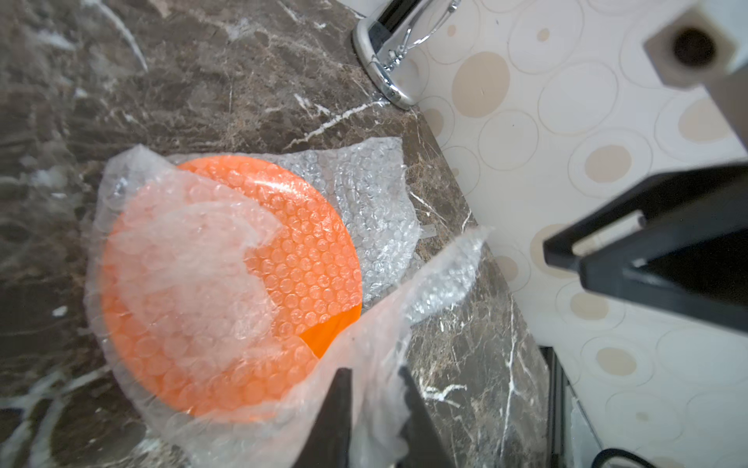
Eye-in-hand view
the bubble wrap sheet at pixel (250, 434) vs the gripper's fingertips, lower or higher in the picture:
lower
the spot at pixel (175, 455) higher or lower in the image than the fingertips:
lower
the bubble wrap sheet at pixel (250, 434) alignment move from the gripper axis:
left 2.4 inches and down 2.2 inches
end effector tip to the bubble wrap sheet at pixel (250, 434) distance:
3.3 inches
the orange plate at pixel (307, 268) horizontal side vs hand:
left
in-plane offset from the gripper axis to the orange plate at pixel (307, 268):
left 1.9 inches and down 0.9 inches
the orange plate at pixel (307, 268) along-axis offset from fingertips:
4.0 inches
